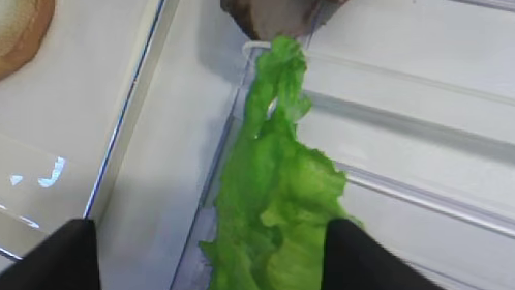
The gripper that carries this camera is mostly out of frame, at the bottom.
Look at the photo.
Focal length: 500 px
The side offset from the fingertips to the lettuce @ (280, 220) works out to 1.9 cm right.
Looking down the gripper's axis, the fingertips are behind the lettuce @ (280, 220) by 2.5 cm.
